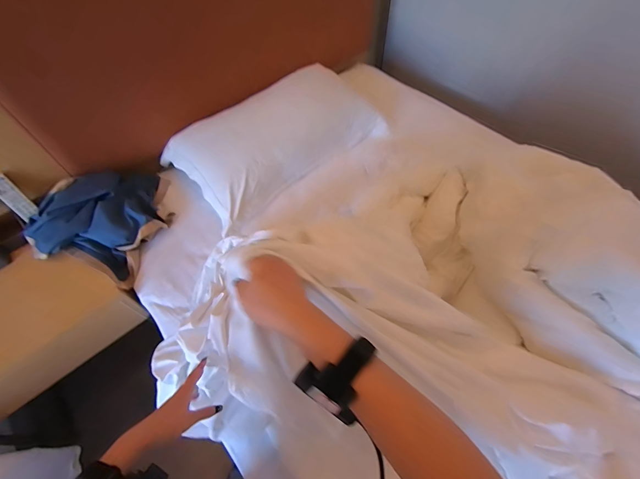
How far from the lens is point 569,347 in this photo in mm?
606

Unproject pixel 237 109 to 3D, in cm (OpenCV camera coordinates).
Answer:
(-28.6, -45.1, 106.3)

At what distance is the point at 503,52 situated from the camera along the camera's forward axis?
5.003ft

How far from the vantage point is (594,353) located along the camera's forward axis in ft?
1.942

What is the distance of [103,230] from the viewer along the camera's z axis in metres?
0.943

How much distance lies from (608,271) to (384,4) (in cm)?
154.0

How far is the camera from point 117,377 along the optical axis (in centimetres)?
138.2

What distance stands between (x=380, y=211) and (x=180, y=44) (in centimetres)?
83.3

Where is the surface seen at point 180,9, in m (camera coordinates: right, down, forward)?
(-0.413, -0.681, 0.909)

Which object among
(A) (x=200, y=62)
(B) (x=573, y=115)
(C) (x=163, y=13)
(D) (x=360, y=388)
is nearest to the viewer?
(D) (x=360, y=388)

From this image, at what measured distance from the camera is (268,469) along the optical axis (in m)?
0.621

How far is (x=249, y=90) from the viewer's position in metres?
1.328

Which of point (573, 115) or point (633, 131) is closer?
point (633, 131)

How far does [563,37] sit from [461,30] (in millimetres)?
448

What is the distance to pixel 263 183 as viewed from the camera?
1.005 meters

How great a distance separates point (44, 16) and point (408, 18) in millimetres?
1610

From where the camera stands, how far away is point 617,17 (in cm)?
124.1

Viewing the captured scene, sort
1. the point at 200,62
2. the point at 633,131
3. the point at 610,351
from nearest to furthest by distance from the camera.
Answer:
1. the point at 610,351
2. the point at 200,62
3. the point at 633,131

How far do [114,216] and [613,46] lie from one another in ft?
6.650

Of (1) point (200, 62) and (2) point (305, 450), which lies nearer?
(2) point (305, 450)

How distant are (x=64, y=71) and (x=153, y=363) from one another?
0.674m

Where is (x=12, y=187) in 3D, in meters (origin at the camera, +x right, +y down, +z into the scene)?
(-0.874, -0.150, 0.877)

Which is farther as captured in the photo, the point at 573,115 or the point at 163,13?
the point at 573,115
